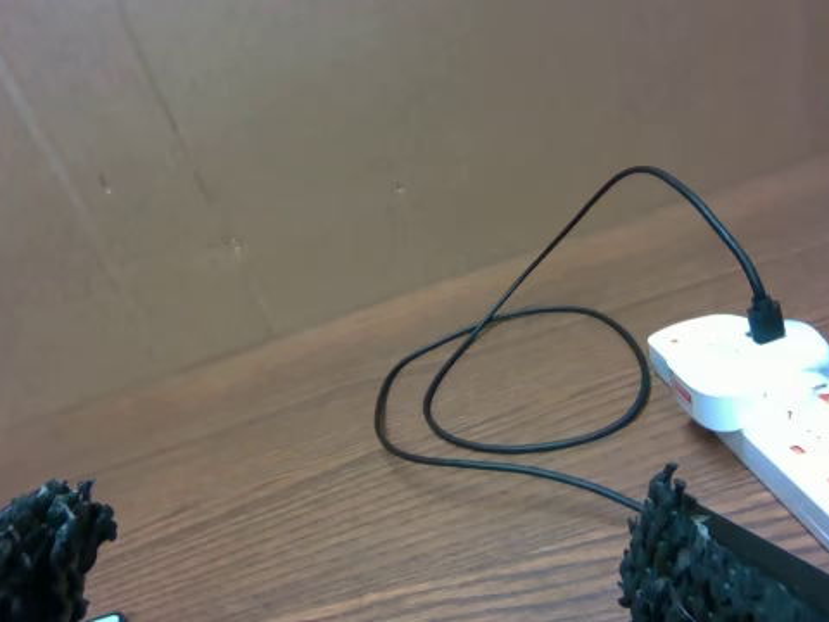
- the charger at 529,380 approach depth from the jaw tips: 285 mm
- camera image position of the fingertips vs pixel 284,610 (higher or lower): higher
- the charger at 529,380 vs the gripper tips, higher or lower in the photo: higher
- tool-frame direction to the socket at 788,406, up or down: down
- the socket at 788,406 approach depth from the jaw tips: 159 mm
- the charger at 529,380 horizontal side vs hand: right
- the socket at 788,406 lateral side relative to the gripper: right
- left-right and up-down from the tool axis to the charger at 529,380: 117 mm right, 150 mm down
